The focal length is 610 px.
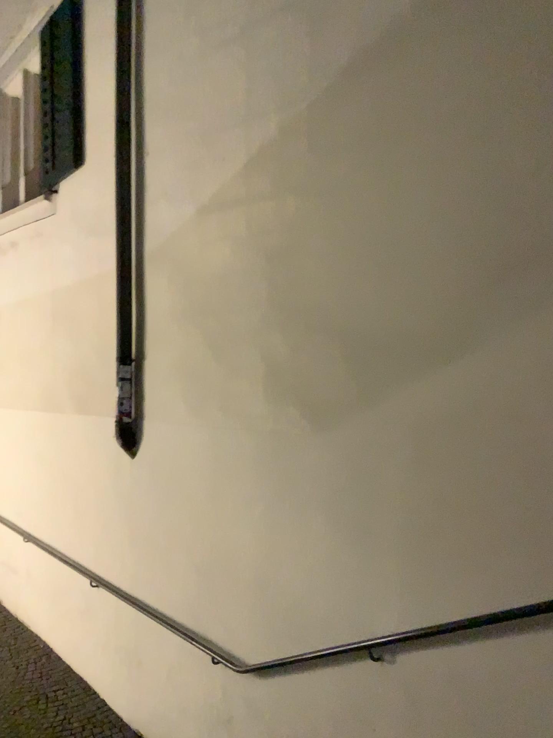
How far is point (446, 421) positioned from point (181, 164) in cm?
218

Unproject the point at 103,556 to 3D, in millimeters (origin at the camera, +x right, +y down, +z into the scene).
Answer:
(-1202, 1368, 4301)

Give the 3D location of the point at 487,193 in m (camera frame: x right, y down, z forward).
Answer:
(0.69, -0.55, 2.00)

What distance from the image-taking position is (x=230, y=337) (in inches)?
123

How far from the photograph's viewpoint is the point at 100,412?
14.9 feet

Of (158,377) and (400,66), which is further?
(158,377)

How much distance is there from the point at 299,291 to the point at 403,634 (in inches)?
56.6

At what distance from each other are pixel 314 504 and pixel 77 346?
8.97 ft

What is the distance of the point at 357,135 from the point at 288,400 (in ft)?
3.78

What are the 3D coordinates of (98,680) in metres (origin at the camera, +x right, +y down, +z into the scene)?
(-1.27, 2.29, 4.41)

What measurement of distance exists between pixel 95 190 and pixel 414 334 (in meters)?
3.18

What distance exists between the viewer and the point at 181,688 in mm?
3484

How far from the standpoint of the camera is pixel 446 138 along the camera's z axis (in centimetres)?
211

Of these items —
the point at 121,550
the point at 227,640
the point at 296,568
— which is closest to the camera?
the point at 296,568

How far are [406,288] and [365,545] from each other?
1012 mm

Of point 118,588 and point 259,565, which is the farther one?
point 118,588

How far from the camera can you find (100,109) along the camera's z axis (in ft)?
14.3

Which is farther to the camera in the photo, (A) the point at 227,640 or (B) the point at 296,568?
(A) the point at 227,640

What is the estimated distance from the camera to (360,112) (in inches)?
94.6

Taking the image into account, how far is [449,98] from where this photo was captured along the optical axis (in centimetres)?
210

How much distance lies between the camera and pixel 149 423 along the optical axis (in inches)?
149

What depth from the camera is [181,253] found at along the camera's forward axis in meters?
3.49

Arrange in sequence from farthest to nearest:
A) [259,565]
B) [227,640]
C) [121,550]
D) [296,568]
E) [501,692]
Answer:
[121,550]
[227,640]
[259,565]
[296,568]
[501,692]
